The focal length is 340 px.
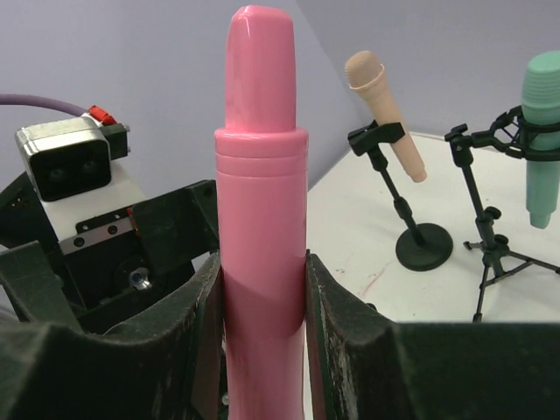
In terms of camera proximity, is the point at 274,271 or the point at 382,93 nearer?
the point at 274,271

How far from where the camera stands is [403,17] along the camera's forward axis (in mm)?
686

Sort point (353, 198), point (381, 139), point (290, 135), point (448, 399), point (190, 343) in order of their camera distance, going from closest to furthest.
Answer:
point (448, 399) → point (190, 343) → point (290, 135) → point (381, 139) → point (353, 198)

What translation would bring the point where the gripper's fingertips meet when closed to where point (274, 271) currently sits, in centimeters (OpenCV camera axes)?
(0.3, 0.1, -3.1)

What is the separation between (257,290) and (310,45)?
0.971 m

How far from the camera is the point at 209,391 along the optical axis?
0.326 ft

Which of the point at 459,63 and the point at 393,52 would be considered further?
the point at 393,52

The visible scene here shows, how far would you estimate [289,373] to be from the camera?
0.442ft

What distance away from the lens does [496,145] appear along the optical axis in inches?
14.55

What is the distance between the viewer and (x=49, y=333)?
0.122ft

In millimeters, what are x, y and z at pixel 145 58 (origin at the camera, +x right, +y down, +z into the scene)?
(-310, -349, 774)

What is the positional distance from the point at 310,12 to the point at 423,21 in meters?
0.345

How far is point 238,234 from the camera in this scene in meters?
0.115

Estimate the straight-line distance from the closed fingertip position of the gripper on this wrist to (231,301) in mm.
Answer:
30

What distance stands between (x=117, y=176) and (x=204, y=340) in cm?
17.3

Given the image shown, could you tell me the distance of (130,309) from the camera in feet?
0.709

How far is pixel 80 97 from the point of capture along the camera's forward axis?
2.421 ft

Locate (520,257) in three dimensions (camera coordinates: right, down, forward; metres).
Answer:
(0.359, 0.069, 0.513)

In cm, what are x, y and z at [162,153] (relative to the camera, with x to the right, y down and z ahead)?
(-30.1, -14.6, 85.8)

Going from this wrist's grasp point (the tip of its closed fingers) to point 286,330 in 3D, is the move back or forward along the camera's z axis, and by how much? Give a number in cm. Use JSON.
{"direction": "back", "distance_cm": 2.1}

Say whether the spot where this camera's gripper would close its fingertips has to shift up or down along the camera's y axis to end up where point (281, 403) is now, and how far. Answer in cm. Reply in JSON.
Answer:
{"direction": "down", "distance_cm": 5.8}

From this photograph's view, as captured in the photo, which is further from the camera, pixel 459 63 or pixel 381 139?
pixel 459 63

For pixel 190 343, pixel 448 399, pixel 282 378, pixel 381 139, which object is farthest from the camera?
pixel 381 139

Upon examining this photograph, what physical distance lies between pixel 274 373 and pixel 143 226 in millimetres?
135

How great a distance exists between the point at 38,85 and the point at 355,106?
831 millimetres

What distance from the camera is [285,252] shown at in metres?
0.118

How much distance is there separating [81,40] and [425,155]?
2.695 feet
